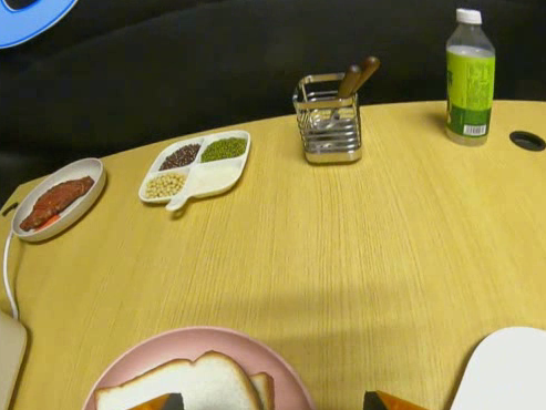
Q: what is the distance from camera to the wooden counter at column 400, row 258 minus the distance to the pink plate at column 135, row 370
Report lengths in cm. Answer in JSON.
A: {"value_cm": 6.4}
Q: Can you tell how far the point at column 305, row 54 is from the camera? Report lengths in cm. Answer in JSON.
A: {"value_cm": 57.4}
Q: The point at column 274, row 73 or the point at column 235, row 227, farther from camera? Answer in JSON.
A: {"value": "point at column 274, row 73"}
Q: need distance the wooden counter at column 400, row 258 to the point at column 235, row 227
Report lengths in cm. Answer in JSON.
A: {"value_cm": 18.6}
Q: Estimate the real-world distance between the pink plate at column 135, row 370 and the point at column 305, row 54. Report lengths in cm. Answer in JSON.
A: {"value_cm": 57.7}
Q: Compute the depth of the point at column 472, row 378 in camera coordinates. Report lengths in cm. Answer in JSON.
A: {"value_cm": 20.8}
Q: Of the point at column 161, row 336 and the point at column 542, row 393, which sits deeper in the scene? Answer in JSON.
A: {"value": "point at column 161, row 336"}
